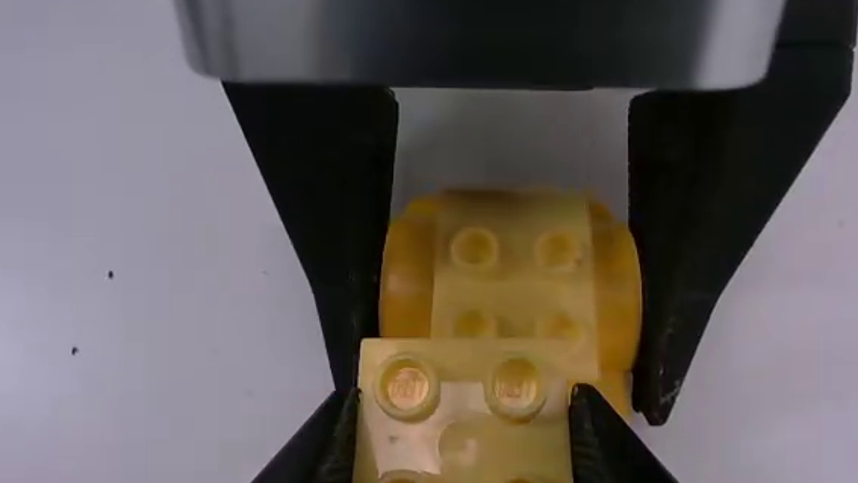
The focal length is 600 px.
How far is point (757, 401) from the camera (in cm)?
14.4
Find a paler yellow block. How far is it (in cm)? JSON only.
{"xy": [462, 476], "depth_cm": 8.5}
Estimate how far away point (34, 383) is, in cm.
14.5
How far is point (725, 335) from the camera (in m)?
0.151
